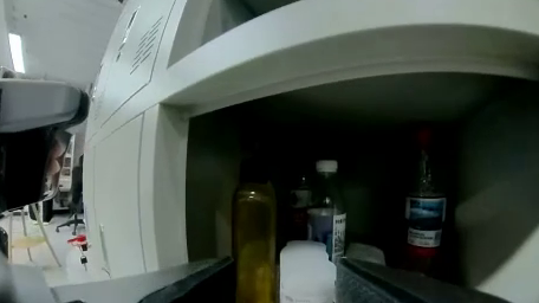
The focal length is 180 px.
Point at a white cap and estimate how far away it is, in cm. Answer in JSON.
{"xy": [326, 166], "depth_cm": 24.6}
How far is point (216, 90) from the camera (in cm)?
10.3
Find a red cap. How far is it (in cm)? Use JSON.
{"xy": [423, 137], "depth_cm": 22.8}
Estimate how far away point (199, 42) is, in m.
0.14
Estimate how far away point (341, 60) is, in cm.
7.2
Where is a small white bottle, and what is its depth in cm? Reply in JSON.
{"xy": [307, 298], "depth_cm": 11.0}
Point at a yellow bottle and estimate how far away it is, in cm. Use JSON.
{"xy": [254, 251], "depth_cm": 15.5}
